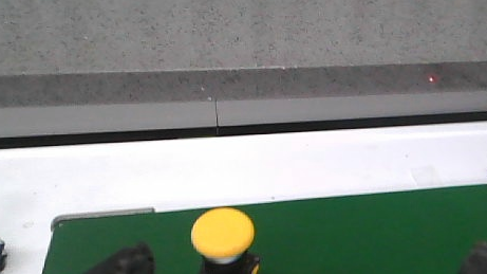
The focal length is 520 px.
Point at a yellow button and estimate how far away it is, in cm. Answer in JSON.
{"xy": [222, 233], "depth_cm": 32.4}
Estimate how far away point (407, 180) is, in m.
0.566
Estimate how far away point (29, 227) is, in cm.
49.1
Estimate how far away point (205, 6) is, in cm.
63.8
